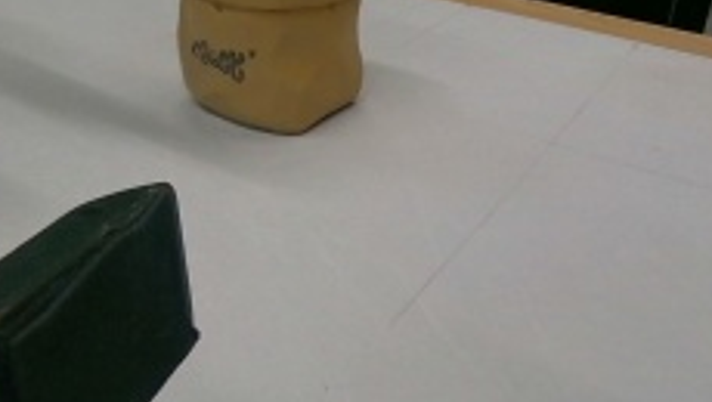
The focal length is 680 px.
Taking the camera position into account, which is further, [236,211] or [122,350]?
[236,211]

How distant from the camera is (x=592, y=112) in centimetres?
32.2

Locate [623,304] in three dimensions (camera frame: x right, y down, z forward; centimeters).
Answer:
(8.8, 3.4, 21.2)

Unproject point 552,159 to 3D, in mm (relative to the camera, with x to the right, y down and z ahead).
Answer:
(87, -18, 289)

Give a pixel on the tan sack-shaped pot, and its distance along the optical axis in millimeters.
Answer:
(267, 23), 283 millimeters

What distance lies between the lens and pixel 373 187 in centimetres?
27.6

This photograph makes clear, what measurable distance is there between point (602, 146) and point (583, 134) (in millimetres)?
13

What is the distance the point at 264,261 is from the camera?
23.9cm

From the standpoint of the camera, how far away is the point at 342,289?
226mm

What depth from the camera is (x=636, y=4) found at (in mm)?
1618

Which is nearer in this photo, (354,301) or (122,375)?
(122,375)

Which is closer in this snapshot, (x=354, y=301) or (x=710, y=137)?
(x=354, y=301)

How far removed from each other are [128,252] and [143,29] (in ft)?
1.23

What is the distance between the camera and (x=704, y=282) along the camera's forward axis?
218mm

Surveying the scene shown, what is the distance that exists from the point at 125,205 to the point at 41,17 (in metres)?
0.41

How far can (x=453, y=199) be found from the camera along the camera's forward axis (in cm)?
26.6

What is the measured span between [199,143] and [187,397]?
14.1cm

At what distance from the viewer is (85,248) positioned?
0.244 feet
